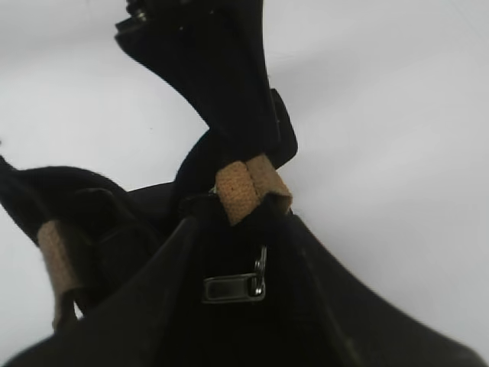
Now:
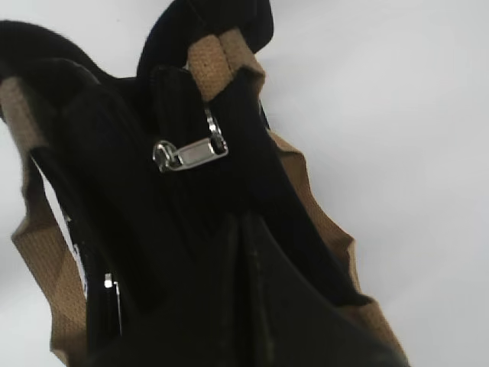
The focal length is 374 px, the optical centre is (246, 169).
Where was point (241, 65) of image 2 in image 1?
[268, 191]
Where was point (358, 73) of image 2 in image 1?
[388, 161]
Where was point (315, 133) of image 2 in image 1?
[349, 223]
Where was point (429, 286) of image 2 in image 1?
out of view
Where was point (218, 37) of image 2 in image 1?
[245, 163]
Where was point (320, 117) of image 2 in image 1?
[352, 207]
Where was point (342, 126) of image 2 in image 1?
[376, 215]
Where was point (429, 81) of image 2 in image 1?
[464, 166]
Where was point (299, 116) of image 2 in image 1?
[330, 206]
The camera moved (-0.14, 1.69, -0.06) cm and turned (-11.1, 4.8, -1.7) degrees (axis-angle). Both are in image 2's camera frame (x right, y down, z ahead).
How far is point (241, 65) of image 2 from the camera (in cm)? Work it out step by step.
In image 1: (268, 191)
Lens distortion: small
With the camera's turn undone = (268, 191) rotated by (11.1, -4.8, 1.7) degrees = (237, 118)
Parallax in y = 118 − 65 = 53 px
Pixels from centre = 118 − 169 = -51 px
Depth = (focal length × move down − pixels from centre × move ahead) / parallax = (374 × 1.69 − (-51) × (-0.06)) / 53 = (632.06 − 3.06) / 53 = 629 / 53 = 11.9 cm
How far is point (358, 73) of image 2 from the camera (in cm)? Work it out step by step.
In image 1: (388, 161)
Lens distortion: small
With the camera's turn undone = (388, 161) rotated by (11.1, -4.8, 1.7) degrees = (357, 92)
Parallax in y = 92 − 73 = 19 px
Pixels from centre = 92 − 169 = -77 px
Depth = (focal length × move down − pixels from centre × move ahead) / parallax = (374 × 1.69 − (-77) × (-0.06)) / 19 = (632.06 − 4.62) / 19 = 627.44 / 19 = 33.0 cm
